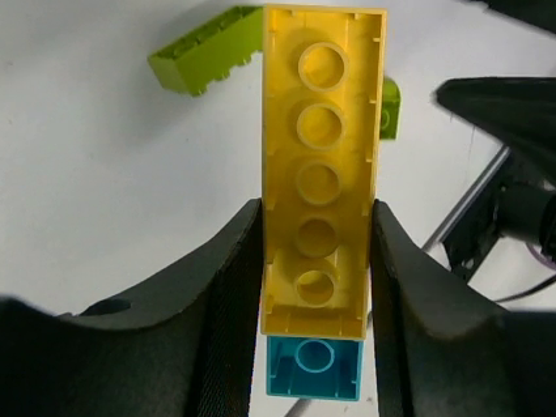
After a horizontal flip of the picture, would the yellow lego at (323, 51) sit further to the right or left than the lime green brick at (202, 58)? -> left
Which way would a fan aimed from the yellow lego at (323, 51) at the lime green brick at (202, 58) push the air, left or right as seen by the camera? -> left
